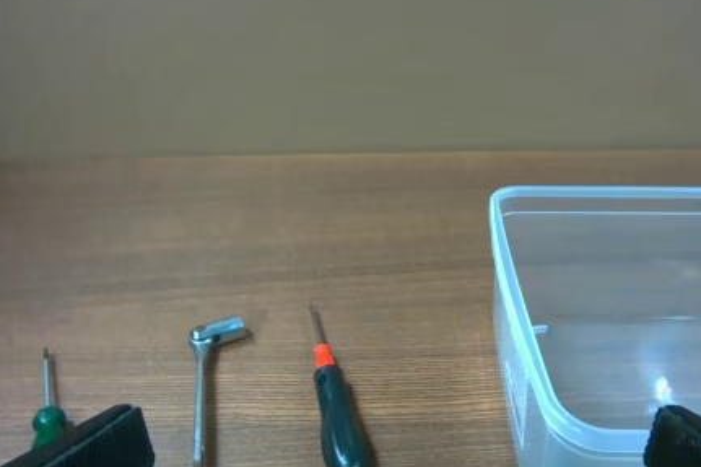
Turn the picture upside down. Is the wrench at (212, 334) now to the right or left of the green-handled screwdriver at (49, 420)?
Left
If a text caption were centered exactly between the green-handled screwdriver at (49, 420) and the wrench at (212, 334), on which side of the caption would the wrench at (212, 334) be: left or right?
Right
